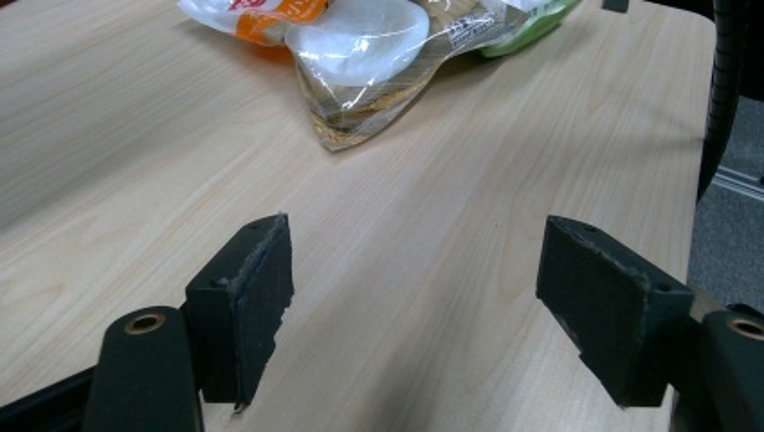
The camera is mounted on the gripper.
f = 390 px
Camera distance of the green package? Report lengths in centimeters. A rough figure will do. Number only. 27
